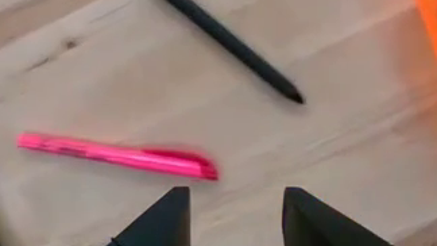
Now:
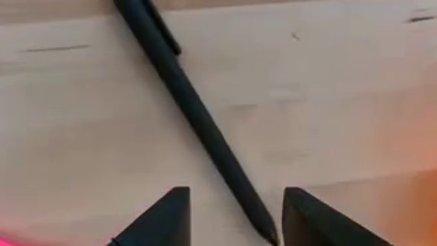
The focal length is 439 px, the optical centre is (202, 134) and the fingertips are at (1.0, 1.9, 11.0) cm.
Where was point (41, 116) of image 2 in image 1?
[115, 60]
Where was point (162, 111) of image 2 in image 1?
[187, 31]
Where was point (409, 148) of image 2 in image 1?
out of view
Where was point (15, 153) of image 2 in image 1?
[106, 89]
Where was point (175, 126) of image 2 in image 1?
[201, 40]
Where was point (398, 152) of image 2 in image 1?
[377, 1]
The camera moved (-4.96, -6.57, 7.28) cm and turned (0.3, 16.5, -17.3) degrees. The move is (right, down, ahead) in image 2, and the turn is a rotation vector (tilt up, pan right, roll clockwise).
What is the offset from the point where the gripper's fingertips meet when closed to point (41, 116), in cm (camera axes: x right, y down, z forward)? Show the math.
Same point in image 1: (115, 60)
Lens distortion: small
Corrected for the turn = (115, 60) rotated by (-0.3, -16.5, 17.3) degrees = (3, 10)
Parallax in y = 10 - 116 = -106 px
Pixels from centre = 10 - 134 = -124 px
Depth = (focal length · move down - pixels from centre · move ahead) / parallax = (439 · (-6.57) - (-124) · 7.28) / (-106) = (-2884.23 - (-902.72)) / (-106) = -1981.51 / (-106) = 18.7 cm
Right of the camera = (x - centre x) · depth / focal length = (41 - 202) · 18.7 / 439 = -6.9 cm
Down from the camera = (y - centre y) · depth / focal length = (116 - 134) · 18.7 / 439 = -0.8 cm
From the fingertips = (right, down, depth) - fingertips = (-6.9, -0.8, 18.7) - (1.0, 1.9, 11.0) = (-7.9, -2.7, 7.7) cm
Between the fingers? no
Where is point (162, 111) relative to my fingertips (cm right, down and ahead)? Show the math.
Same point in image 1: (187, 31)
Lens distortion: small
Corrected for the turn = (187, 31) rotated by (-0.3, -16.5, 17.3) degrees = (91, 10)
Parallax in y = 10 - 111 = -101 px
Pixels from centre = 10 - 134 = -124 px
Depth = (focal length · move down - pixels from centre · move ahead) / parallax = (439 · (-6.57) - (-124) · 7.28) / (-101) = (-2884.23 - (-902.72)) / (-101) = -1981.51 / (-101) = 19.6 cm
Right of the camera = (x - centre x) · depth / focal length = (162 - 202) · 19.6 / 439 = -1.8 cm
Down from the camera = (y - centre y) · depth / focal length = (111 - 134) · 19.6 / 439 = -1.0 cm
From the fingertips = (right, down, depth) - fingertips = (-1.8, -1.0, 19.6) - (1.0, 1.9, 11.0) = (-2.8, -2.9, 8.6) cm
Between the fingers? no
